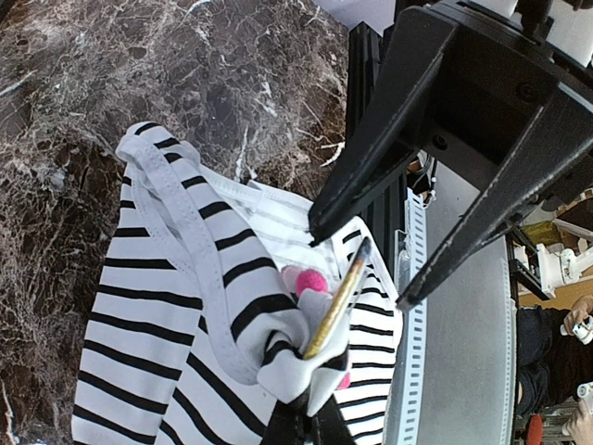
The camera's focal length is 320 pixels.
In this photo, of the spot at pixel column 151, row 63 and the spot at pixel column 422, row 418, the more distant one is the spot at pixel column 422, row 418.
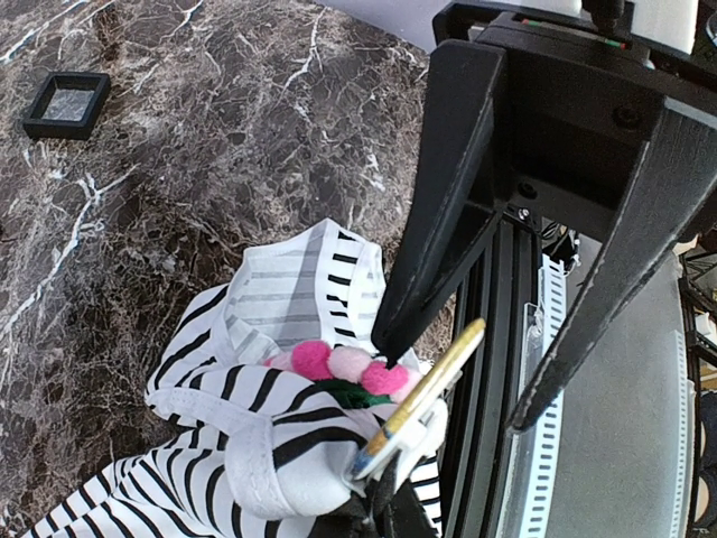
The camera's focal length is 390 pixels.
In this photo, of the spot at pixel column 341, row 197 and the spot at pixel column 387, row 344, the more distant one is the spot at pixel column 341, row 197.
